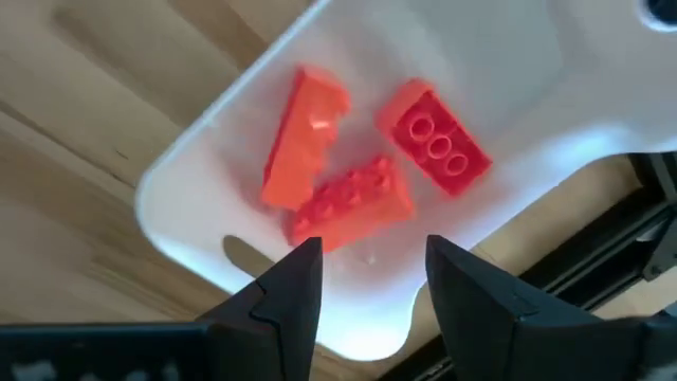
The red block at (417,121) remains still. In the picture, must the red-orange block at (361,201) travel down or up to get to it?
Up.
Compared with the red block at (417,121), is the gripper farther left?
Yes.
